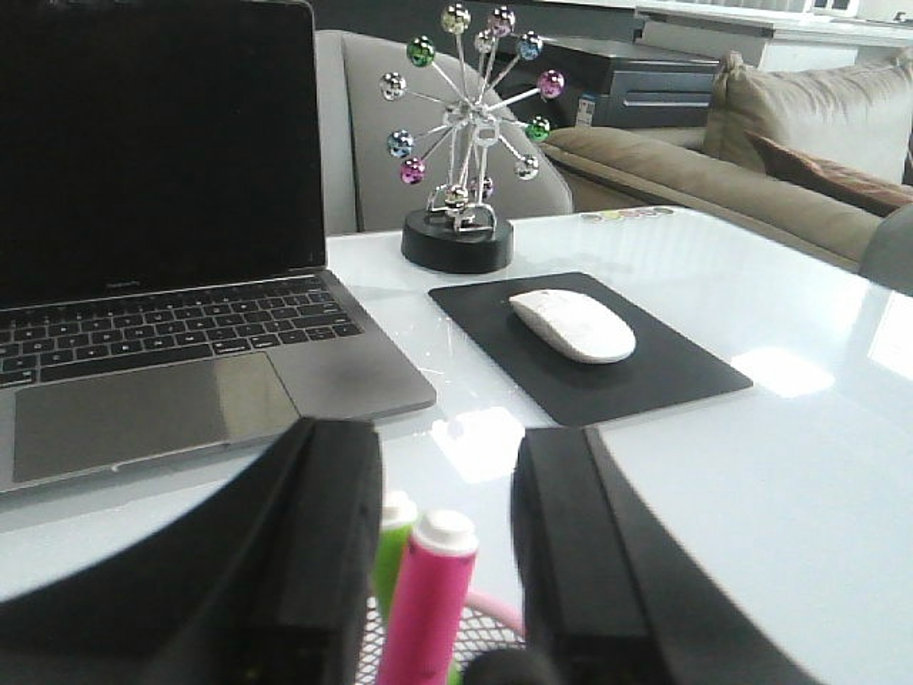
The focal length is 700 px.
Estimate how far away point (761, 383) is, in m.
0.50
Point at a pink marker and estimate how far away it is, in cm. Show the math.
Pixel: (435, 571)
Edges: (394, 592), (461, 608)
Apparent size = √((461 − 394)² + (608 − 592)²) = 69 px
Actual size ≈ 1.2 cm
Depth = focal length × actual size ÷ apparent size = 700 × 1.2 ÷ 69 = 12.2 cm
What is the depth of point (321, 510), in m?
0.09
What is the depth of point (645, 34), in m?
2.28
